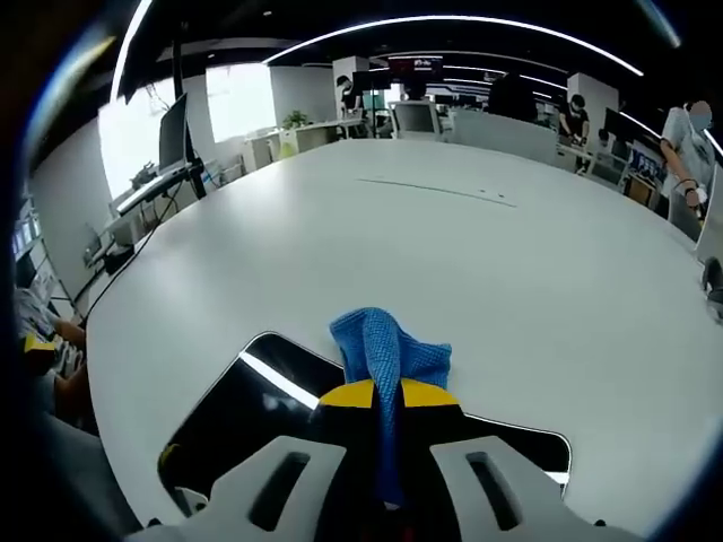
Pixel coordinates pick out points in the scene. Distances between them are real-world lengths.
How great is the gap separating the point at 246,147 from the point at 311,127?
140.4cm

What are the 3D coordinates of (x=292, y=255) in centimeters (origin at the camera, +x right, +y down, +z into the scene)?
(-9.2, -2.0, 25.0)

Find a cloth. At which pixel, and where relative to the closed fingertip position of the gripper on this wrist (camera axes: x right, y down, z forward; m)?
(388, 356), offset (-0.005, -0.016, -0.019)

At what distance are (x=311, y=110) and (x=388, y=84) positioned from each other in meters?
2.759

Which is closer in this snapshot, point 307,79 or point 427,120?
point 427,120

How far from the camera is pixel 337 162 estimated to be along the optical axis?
618 mm

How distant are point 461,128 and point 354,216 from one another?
861mm

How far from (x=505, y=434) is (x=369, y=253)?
0.201m

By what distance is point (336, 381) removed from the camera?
13.3 centimetres

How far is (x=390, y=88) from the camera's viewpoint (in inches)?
115.56

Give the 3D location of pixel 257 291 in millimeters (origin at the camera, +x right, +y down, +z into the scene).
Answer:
(-113, 17, 207)

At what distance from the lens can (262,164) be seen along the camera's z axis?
12.478 ft

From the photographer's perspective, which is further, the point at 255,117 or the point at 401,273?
the point at 255,117

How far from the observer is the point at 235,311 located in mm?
188

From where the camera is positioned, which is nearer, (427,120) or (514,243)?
(514,243)

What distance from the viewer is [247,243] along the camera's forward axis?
0.283m

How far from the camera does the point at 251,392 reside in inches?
4.94

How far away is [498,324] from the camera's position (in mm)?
161
